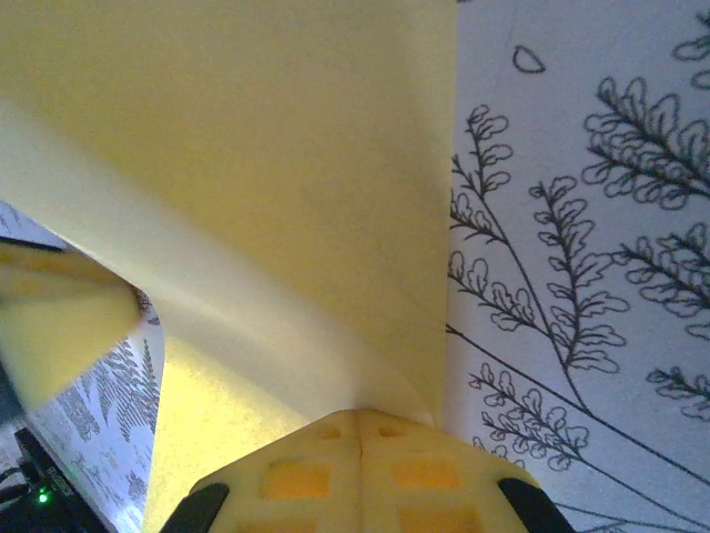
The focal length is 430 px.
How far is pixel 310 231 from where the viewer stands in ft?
0.252

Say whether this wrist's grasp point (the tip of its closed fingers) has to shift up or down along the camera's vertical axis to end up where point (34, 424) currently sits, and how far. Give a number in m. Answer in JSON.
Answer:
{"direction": "down", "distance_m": 0.106}

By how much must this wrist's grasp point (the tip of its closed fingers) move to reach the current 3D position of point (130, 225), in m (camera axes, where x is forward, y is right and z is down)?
(0.017, -0.060, -0.046)

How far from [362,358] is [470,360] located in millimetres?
21

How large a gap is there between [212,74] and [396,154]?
0.124ft

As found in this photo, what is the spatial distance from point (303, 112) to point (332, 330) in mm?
39

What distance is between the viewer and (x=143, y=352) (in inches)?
6.26

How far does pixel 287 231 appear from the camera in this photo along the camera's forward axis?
80 mm

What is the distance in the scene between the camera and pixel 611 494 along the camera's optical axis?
0.062m

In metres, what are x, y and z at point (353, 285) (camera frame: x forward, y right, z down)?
(0.076, -0.001, 0.003)

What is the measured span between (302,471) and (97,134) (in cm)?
9.0

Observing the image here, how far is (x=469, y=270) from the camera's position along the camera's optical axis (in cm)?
6.4

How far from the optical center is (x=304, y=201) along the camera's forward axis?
7.5 cm

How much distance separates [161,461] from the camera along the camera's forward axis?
15.6 centimetres

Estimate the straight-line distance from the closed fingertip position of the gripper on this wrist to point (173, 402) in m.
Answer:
0.074

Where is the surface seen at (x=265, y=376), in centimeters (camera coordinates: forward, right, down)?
(10.3, -2.2, 2.6)

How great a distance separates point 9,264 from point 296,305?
0.108 m

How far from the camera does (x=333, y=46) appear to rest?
6.1cm

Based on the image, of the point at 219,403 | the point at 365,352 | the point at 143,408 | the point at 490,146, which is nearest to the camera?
the point at 490,146

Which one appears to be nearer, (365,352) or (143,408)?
(365,352)

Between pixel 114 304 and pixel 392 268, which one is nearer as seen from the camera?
pixel 392 268

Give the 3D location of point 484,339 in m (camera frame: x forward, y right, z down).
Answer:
(0.067, 0.019, 0.011)

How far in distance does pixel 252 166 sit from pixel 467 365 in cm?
5.1

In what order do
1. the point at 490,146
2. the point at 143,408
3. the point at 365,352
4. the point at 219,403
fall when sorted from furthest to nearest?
the point at 143,408 > the point at 219,403 > the point at 365,352 > the point at 490,146

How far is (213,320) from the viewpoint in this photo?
107 mm

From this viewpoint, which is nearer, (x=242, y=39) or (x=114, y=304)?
(x=242, y=39)

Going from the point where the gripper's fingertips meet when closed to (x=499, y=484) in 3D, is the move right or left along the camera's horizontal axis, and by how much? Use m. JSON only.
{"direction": "right", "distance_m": 0.019}
